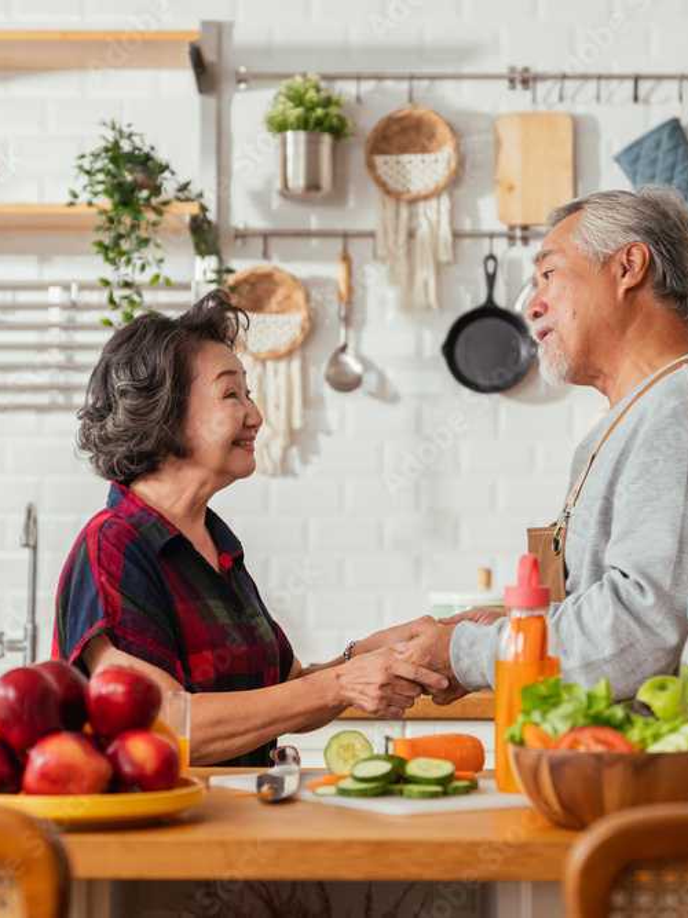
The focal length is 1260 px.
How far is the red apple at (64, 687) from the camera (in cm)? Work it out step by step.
Edges: (47, 660), (81, 729)
True span: about 8.1 cm
Apparent span = sqrt((81 - 47)^2 + (729 - 660)^2) = 77 px
Distance = focal length * true span / apparent span = 1260 * 8.1 / 77 = 132.5 cm
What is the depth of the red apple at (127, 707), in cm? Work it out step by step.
Edges: (84, 702), (161, 702)
True span: about 8.0 cm
Apparent span = 161 - 84 = 77 px
Distance = focal length * true span / apparent span = 1260 * 8.0 / 77 = 130.9 cm
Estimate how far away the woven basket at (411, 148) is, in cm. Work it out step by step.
Edges: (411, 106), (411, 200)
True span: about 28.7 cm
Apparent span = 200 - 106 = 94 px
Distance = focal length * true span / apparent span = 1260 * 28.7 / 94 = 384.7 cm
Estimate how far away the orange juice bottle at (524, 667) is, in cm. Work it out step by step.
Edges: (521, 555), (519, 790)
True span: about 27.0 cm
Apparent span = sqrt((521 - 519)^2 + (790 - 555)^2) = 235 px
Distance = focal length * true span / apparent span = 1260 * 27.0 / 235 = 144.8 cm
